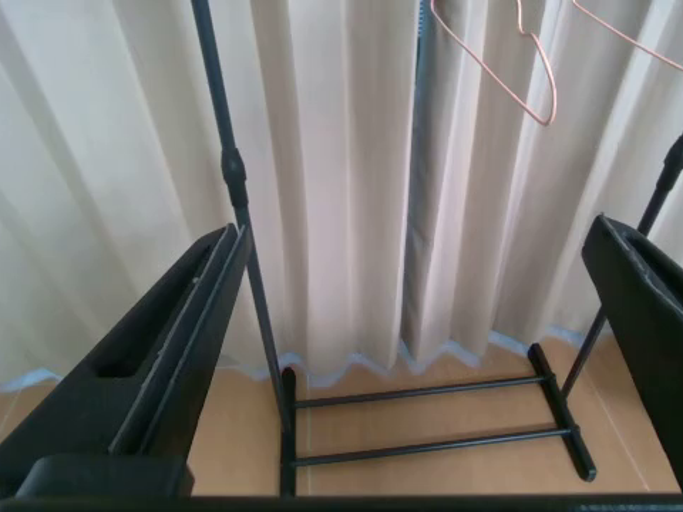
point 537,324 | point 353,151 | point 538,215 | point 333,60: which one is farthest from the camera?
point 537,324

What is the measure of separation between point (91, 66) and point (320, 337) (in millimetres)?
804

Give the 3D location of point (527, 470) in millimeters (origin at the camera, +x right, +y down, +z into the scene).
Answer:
(480, 553, 1160)

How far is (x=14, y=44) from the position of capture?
77.6 centimetres

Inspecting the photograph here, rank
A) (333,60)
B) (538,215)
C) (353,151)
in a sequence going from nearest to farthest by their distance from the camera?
(333,60), (353,151), (538,215)

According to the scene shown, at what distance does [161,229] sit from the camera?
104.3 cm

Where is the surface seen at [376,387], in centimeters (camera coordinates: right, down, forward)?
(10.5, 38.7, 137.1)

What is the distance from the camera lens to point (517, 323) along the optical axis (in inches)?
54.37

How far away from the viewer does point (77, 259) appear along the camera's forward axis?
3.649 feet

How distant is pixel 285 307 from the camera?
1247mm

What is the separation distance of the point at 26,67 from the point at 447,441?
1.212 metres

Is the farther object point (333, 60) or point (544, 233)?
point (544, 233)

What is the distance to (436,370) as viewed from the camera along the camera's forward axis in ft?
4.597

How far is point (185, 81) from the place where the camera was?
0.820 m

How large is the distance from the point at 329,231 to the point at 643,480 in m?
1.016

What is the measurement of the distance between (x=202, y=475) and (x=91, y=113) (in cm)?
88.7

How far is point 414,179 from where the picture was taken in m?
0.995

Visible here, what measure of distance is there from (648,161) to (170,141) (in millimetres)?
1034

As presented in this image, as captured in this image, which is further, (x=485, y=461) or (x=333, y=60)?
(x=485, y=461)

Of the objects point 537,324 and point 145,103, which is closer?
point 145,103

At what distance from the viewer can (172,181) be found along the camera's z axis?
96.7 centimetres

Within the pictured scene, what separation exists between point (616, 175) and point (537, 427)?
70.3cm

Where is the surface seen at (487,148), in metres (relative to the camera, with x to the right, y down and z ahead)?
(0.310, -0.228, 0.963)
